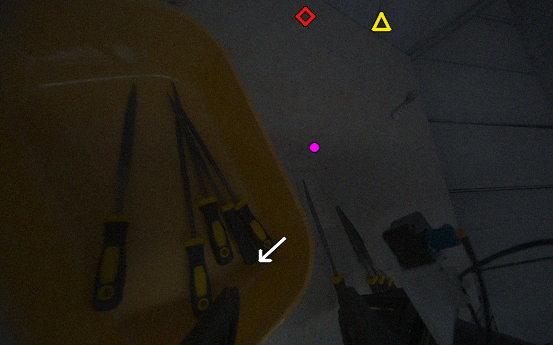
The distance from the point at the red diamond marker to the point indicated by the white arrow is 41.0 cm.
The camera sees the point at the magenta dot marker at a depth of 30.0 cm.
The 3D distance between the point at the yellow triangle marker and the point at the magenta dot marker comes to 47.1 cm.
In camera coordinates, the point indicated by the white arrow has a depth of 20.4 cm.
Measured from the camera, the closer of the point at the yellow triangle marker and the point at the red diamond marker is the point at the red diamond marker.
